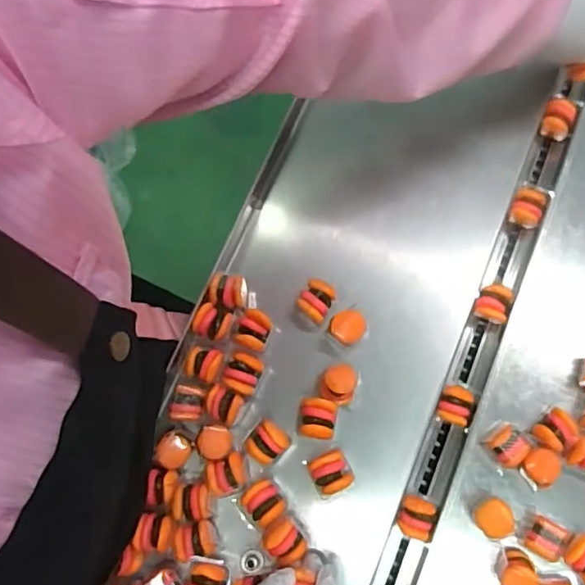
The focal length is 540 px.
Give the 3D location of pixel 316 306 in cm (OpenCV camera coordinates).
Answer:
(2.4, 1.4, 47.8)

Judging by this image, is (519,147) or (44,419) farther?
(519,147)

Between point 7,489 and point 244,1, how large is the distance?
268 millimetres

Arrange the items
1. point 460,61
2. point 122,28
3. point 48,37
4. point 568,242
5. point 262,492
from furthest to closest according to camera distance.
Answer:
point 568,242
point 262,492
point 460,61
point 122,28
point 48,37

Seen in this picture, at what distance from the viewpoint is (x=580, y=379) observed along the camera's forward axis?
1.450 ft

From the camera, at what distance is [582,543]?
40.0cm

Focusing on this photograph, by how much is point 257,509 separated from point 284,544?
0.122 feet

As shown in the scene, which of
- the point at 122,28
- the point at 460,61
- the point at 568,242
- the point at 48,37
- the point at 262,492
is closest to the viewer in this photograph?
the point at 48,37

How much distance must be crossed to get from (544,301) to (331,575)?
0.307 m

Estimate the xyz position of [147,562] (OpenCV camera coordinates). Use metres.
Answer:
(-0.119, 0.228, 0.455)

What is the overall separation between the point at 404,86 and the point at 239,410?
0.296 metres

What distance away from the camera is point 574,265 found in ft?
1.596

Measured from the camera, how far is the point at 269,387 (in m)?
0.497

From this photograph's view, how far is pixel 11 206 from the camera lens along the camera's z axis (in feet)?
0.743

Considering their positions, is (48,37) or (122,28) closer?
(48,37)

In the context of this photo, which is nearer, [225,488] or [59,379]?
[59,379]

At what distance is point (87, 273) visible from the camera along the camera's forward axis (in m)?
0.274

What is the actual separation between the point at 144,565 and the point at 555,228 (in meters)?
0.473

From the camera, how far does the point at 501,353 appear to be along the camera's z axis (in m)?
0.476

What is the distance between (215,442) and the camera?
456 millimetres

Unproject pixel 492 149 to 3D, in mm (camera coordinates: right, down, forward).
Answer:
(196, -138, 518)

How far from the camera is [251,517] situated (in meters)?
0.440

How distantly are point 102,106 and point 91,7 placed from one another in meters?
0.041
